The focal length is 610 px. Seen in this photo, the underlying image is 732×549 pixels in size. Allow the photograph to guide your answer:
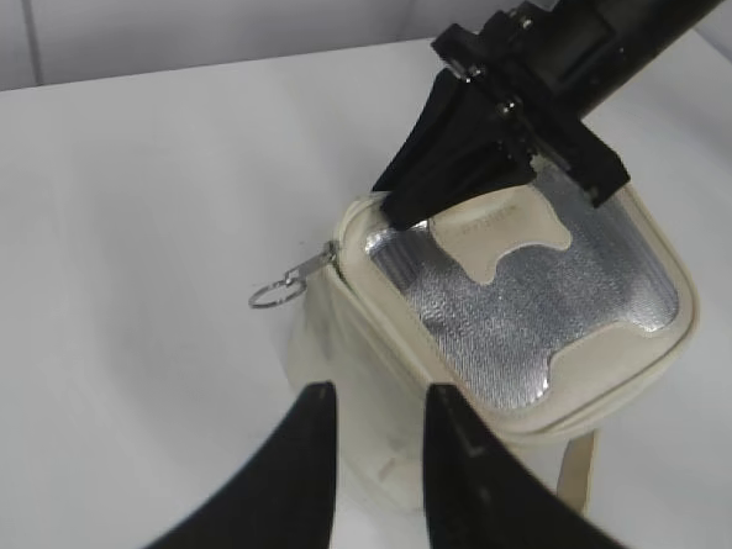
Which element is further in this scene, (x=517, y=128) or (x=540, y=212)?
(x=540, y=212)

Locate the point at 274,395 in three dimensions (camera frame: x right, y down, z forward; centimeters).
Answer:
(-5.9, 7.8, 39.5)

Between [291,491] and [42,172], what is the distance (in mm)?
446

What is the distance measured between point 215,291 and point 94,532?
163mm

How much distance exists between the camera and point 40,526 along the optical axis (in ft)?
1.066

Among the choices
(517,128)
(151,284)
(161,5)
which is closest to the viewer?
(517,128)

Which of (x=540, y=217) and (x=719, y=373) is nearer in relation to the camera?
(x=540, y=217)

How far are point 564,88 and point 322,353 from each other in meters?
0.186

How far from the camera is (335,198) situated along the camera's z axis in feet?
1.637

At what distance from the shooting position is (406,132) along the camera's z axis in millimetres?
563

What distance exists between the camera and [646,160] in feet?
2.029

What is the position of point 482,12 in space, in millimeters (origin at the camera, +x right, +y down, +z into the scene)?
(141, -318, 736)

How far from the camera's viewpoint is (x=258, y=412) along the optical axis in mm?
386

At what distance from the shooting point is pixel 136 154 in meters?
0.477

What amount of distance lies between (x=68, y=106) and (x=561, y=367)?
0.426 m

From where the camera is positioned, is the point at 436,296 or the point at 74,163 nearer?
the point at 436,296

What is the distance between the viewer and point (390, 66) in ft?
2.002

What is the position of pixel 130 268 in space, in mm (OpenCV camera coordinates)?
(-163, -4, 421)

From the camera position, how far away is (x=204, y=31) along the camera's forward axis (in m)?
0.566

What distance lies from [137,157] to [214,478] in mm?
258

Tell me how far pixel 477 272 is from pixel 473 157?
63mm

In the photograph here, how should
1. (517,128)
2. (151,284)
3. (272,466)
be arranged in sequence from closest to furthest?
(272,466), (517,128), (151,284)

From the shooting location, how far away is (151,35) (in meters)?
0.542
